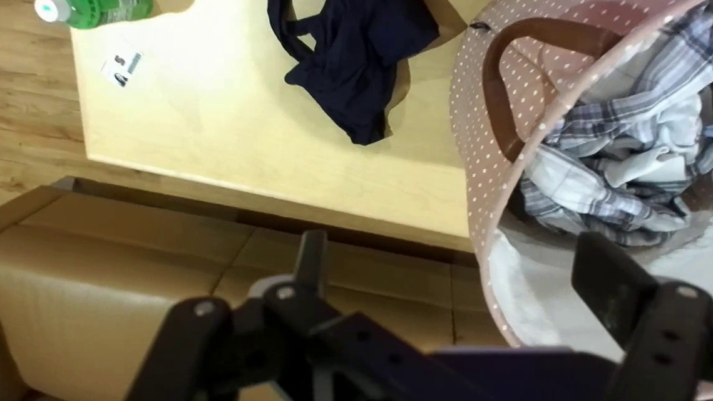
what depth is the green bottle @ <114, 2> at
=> 69.2 cm
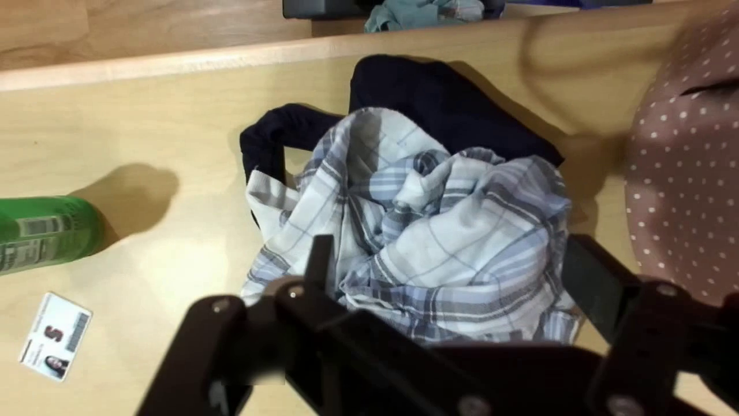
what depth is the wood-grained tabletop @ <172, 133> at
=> 42.9 cm
